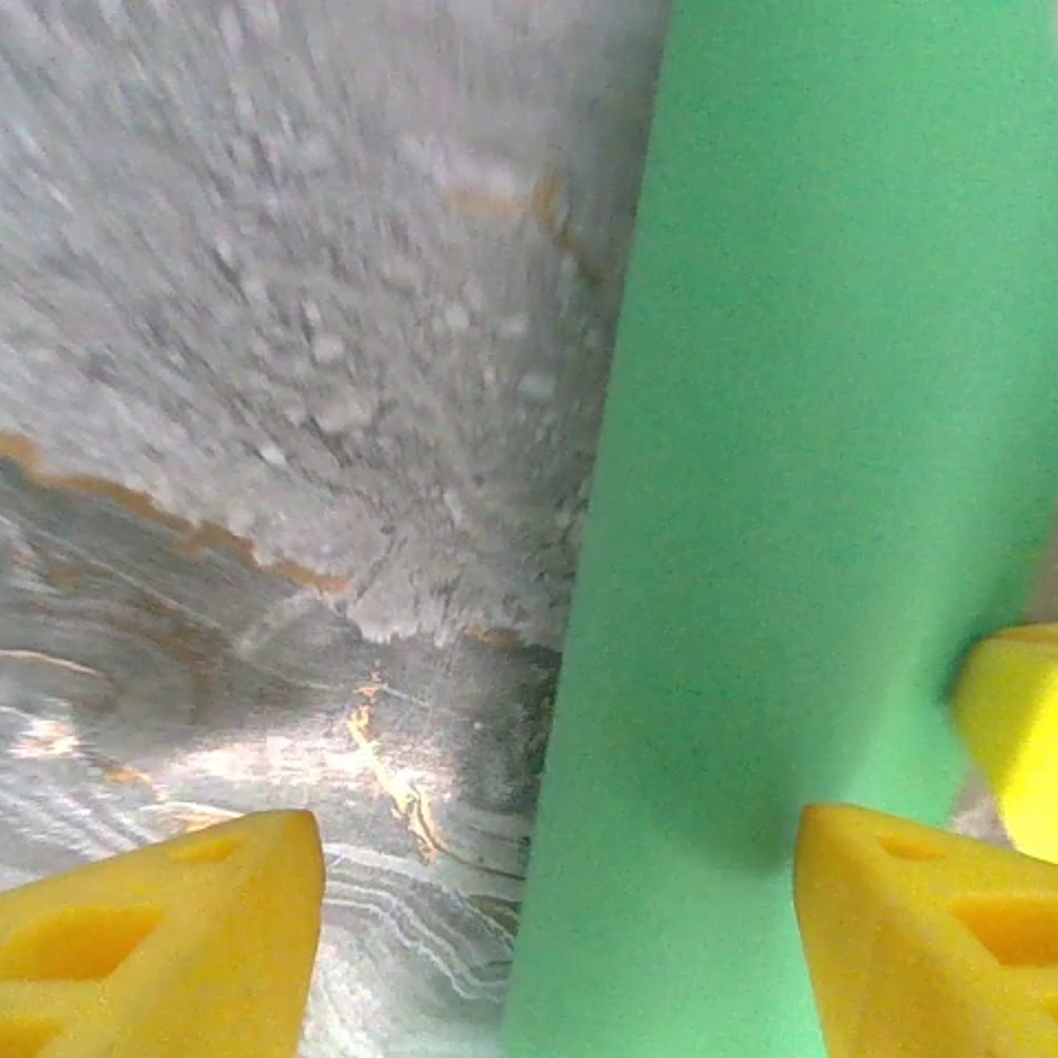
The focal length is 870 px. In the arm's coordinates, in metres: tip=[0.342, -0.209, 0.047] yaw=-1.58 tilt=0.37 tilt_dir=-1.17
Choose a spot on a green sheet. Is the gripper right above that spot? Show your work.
Green sheet: at (843, 419)
Where the gripper would land: (486, 732)
Error right in the picture ≈ 0.042 m
Error up in the picture ≈ 0.042 m
Picture right, in the arm's axes = (cos(yaw), sin(yaw)) = (cos(-1.58), sin(-1.58)) = (-0.009, -1.000)
Picture up, in the arm's axes = (-sin(yaw), cos(yaw)) = (1.000, -0.009)
Move = error right · picture right + error up · picture up = 0.042 · (-0.009, -1.000) + 0.042 · (1.000, -0.009) = (0.042, -0.042) m
Target = tip + move = (0.342, -0.209) + (0.042, -0.042) = (0.384, -0.251) m
Distance to move = √(0.042² + (-0.042)²) = 0.059 m
Lined up (within 0.02 m)? 0.059 ≥ 0.02, so no
